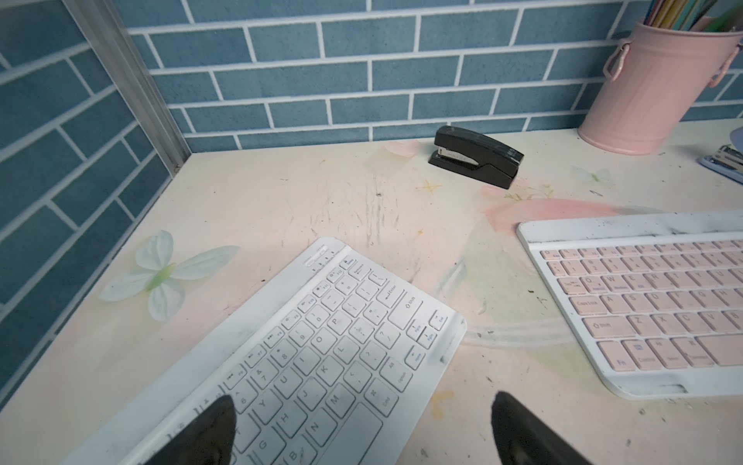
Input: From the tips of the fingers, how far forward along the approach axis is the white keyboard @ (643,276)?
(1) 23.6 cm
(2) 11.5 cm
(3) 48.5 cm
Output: (2)
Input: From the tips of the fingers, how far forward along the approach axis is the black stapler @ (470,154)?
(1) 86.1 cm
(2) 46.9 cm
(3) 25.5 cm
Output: (3)
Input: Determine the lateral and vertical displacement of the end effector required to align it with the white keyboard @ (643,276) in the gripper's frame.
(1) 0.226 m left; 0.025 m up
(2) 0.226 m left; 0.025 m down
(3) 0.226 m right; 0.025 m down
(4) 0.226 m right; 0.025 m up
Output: (3)
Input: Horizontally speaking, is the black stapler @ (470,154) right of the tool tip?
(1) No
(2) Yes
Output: (2)
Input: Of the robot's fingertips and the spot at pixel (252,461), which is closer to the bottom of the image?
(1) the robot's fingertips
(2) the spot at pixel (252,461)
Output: (2)
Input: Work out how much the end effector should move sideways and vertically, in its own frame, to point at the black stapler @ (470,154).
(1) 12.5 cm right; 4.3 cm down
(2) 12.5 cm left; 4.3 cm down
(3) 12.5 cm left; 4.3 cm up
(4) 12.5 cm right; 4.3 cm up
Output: (4)
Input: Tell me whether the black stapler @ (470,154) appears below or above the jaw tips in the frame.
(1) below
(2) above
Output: (2)
